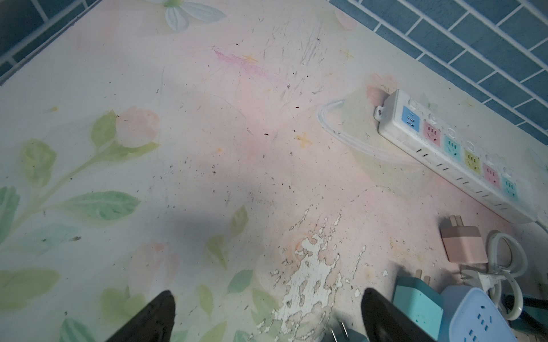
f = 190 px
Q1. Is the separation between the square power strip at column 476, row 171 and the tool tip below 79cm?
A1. Yes

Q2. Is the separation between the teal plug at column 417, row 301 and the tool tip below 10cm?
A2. No

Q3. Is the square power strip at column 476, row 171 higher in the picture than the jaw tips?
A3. Yes

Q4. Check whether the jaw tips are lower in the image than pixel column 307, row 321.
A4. No

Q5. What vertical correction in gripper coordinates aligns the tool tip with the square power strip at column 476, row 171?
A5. Down by 3.2cm

